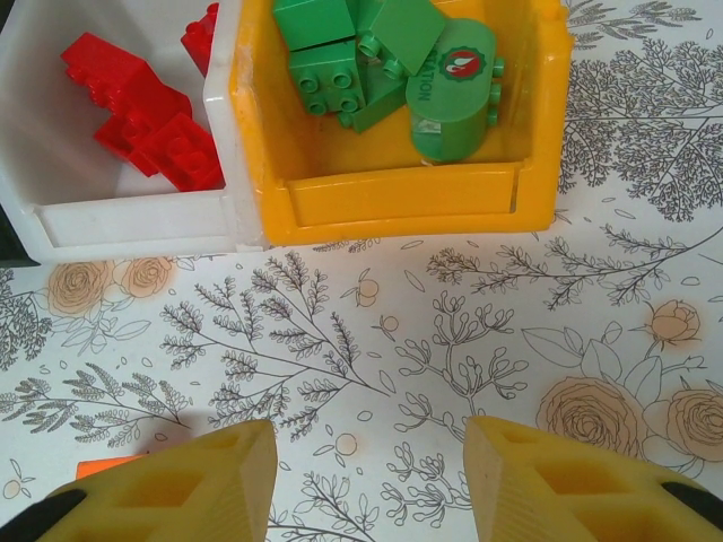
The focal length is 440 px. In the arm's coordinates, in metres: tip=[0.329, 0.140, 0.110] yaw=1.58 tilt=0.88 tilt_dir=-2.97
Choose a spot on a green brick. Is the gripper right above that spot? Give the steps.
Green brick: at (310, 23)
Spot straight below the gripper: (413, 452)
Error right in the image: about -0.026 m
Error up in the image: about 0.167 m
Image right, in the arm's axes = (cos(yaw), sin(yaw)) = (cos(1.58), sin(1.58)) = (-0.009, 1.000)
Image up, in the arm's axes = (-sin(yaw), cos(yaw)) = (-1.000, -0.009)
Move = error right * image right + error up * image up = -0.026 * (-0.009, 1.000) + 0.167 * (-1.000, -0.009) = (-0.167, -0.028) m
Goal = tip + move = (0.329, 0.140) + (-0.167, -0.028) = (0.162, 0.112) m
Distance to move = sqrt((-0.167)^2 + (-0.028)^2) = 0.169 m
Lined up (within 0.02 m)? 0.169 >= 0.02, so no
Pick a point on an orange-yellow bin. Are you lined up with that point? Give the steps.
Orange-yellow bin: at (330, 183)
Spot straight below the gripper: (413, 452)
Error right in the image: about -0.022 m
Error up in the image: about 0.100 m
Image right, in the arm's axes = (cos(yaw), sin(yaw)) = (cos(1.58), sin(1.58)) = (-0.009, 1.000)
Image up, in the arm's axes = (-sin(yaw), cos(yaw)) = (-1.000, -0.009)
Move = error right * image right + error up * image up = -0.022 * (-0.009, 1.000) + 0.100 * (-1.000, -0.009) = (-0.100, -0.023) m
Goal = tip + move = (0.329, 0.140) + (-0.100, -0.023) = (0.229, 0.117) m
Distance to move = sqrt((-0.100)^2 + (-0.023)^2) = 0.103 m
Lined up (within 0.02 m)? 0.103 >= 0.02, so no
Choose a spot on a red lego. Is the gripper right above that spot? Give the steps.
Red lego: at (197, 40)
Spot straight below the gripper: (413, 452)
Error right in the image: about -0.097 m
Error up in the image: about 0.202 m
Image right, in the arm's axes = (cos(yaw), sin(yaw)) = (cos(1.58), sin(1.58)) = (-0.009, 1.000)
Image up, in the arm's axes = (-sin(yaw), cos(yaw)) = (-1.000, -0.009)
Move = error right * image right + error up * image up = -0.097 * (-0.009, 1.000) + 0.202 * (-1.000, -0.009) = (-0.201, -0.099) m
Goal = tip + move = (0.329, 0.140) + (-0.201, -0.099) = (0.128, 0.041) m
Distance to move = sqrt((-0.201)^2 + (-0.099)^2) = 0.224 m
Lined up (within 0.02 m)? 0.224 >= 0.02, so no
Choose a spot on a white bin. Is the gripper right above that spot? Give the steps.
White bin: at (79, 206)
Spot straight below the gripper: (413, 452)
Error right in the image: about -0.140 m
Error up in the image: about 0.104 m
Image right, in the arm's axes = (cos(yaw), sin(yaw)) = (cos(1.58), sin(1.58)) = (-0.009, 1.000)
Image up, in the arm's axes = (-sin(yaw), cos(yaw)) = (-1.000, -0.009)
Move = error right * image right + error up * image up = -0.140 * (-0.009, 1.000) + 0.104 * (-1.000, -0.009) = (-0.103, -0.141) m
Goal = tip + move = (0.329, 0.140) + (-0.103, -0.141) = (0.226, -0.001) m
Distance to move = sqrt((-0.103)^2 + (-0.141)^2) = 0.175 m
Lined up (within 0.02 m)? 0.175 >= 0.02, so no
